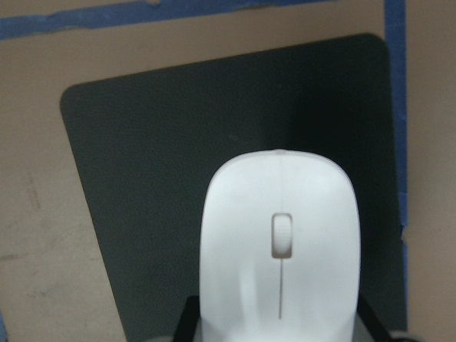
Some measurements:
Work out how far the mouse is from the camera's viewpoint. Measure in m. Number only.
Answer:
0.127
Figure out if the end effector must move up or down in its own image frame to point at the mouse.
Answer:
up
